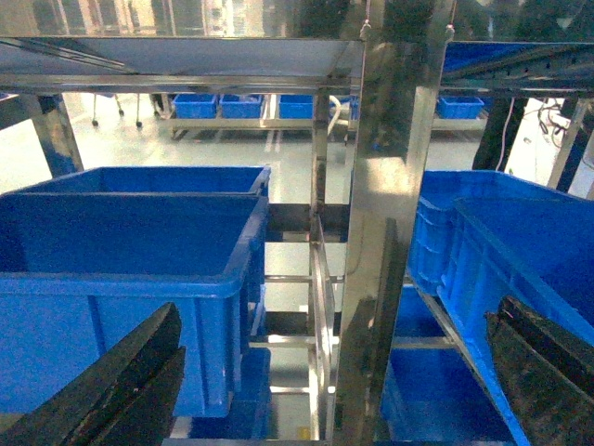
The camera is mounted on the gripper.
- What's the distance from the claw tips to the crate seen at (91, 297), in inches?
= 12.6
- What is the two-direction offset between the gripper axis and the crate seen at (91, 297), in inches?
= 8.0 left and 6.2 down
